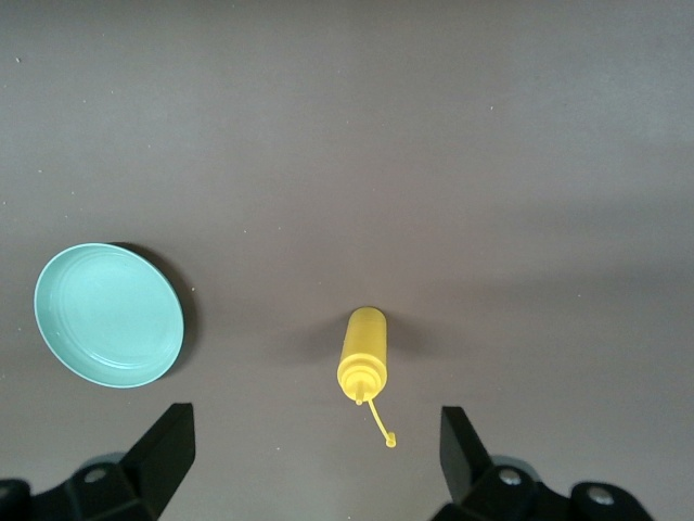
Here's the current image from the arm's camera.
How much distance separates the camera from the mint green plate located at x=107, y=315 in inches?
21.9 in
How much distance separates the camera from the yellow bottle located at x=363, y=353 in inches?
15.9 in
How much distance separates the camera from the surface at x=184, y=228 in inches?
20.6 in
How much distance separates the camera from the surface at x=271, y=205 in inches?
19.9 in
How much distance separates the camera from the surface at x=64, y=419 in inches?
24.2 in
How much distance separates the camera from the surface at x=232, y=364 in inches?
22.3 in
What is the depth value of the surface at x=427, y=384 in inches?
21.6 in
